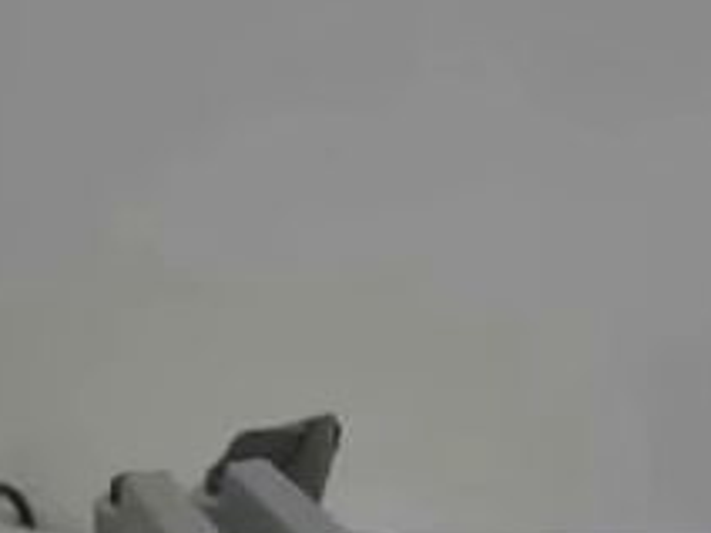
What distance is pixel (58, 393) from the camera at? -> 65.1 cm from the camera.
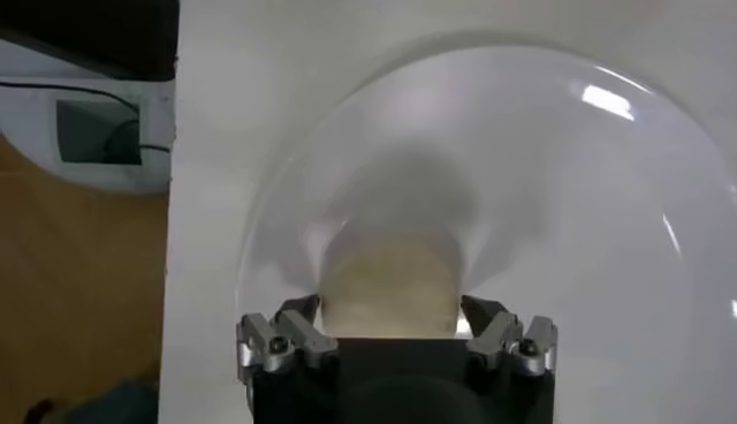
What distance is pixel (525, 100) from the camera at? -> 22.9 cm from the camera.
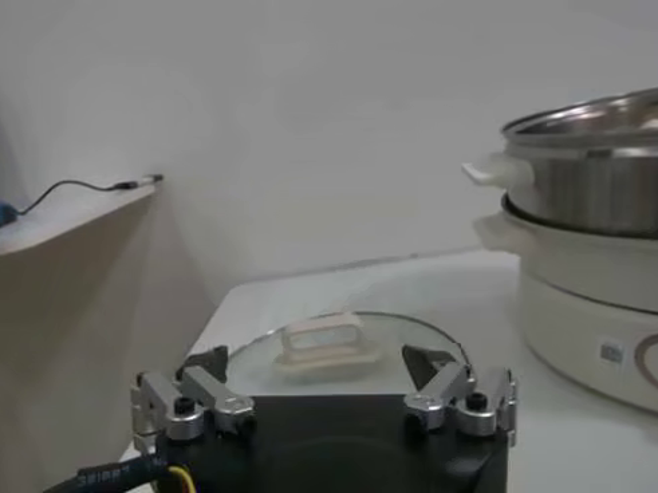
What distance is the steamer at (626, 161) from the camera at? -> 30.2 cm from the camera.
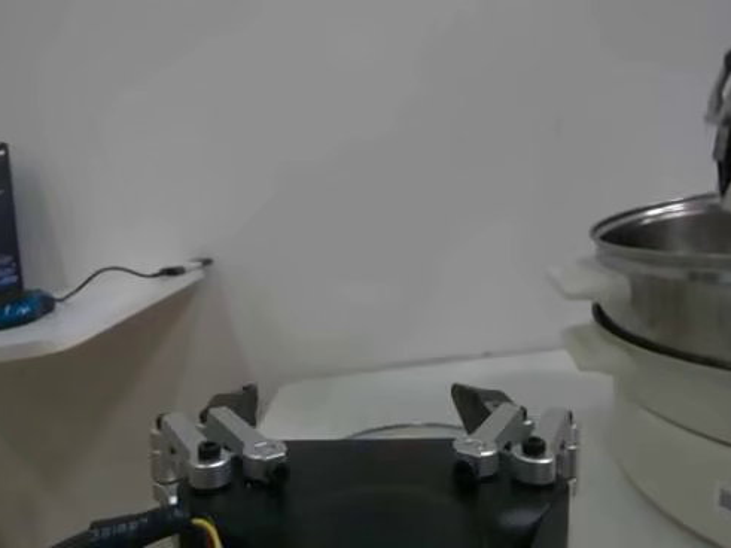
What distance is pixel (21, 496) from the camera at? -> 89.6 cm from the camera.
